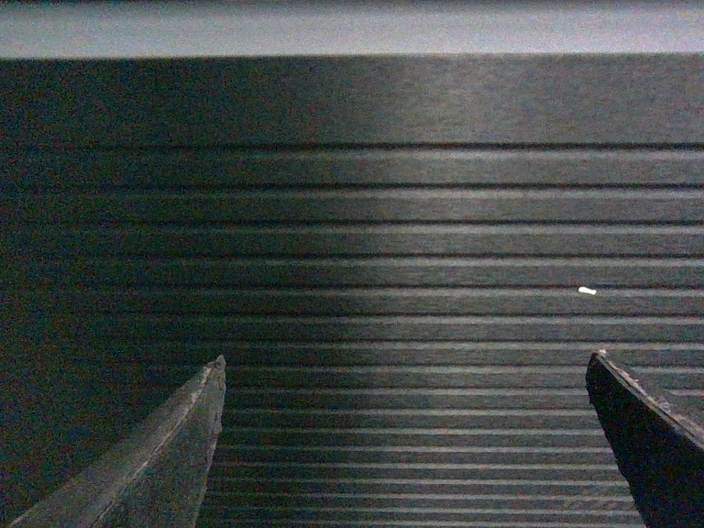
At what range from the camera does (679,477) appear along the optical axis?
0.074m

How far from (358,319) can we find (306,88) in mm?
150

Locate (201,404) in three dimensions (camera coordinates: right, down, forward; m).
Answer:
(-0.031, 0.026, 0.087)

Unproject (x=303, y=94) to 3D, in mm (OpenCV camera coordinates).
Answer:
(-30, -95, 232)

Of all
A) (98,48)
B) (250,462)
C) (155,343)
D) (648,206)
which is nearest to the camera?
(98,48)

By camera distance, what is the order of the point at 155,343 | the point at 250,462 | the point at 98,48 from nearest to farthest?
the point at 98,48 → the point at 155,343 → the point at 250,462

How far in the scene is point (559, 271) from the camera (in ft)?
0.942

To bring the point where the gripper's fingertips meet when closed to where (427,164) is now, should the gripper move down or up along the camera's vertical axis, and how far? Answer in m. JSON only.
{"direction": "up", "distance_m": 0.085}

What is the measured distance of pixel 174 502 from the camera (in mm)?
78

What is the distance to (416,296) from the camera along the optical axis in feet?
0.982

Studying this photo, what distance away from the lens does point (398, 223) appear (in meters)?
0.266

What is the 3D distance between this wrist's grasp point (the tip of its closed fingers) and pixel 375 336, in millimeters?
210

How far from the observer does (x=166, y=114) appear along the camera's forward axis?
0.786ft

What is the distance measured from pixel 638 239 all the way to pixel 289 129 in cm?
21.8

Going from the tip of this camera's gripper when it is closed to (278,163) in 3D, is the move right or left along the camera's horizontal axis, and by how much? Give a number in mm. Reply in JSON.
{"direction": "left", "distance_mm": 56}

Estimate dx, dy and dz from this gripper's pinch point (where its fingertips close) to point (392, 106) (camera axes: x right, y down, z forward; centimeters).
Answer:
(0.8, -11.3, 13.6)

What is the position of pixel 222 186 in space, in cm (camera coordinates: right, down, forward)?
(-8.1, -5.1, 26.0)

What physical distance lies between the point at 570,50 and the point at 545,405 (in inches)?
10.15

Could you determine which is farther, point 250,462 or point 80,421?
point 250,462

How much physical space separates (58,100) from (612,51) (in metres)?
0.290

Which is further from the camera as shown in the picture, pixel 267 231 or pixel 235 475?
pixel 235 475

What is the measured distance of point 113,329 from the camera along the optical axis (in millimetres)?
308

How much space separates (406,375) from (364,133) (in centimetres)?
18.1

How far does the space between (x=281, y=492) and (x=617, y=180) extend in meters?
0.379

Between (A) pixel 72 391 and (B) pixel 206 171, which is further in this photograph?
(A) pixel 72 391

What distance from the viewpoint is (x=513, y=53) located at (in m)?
0.221

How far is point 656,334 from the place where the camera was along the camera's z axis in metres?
0.319
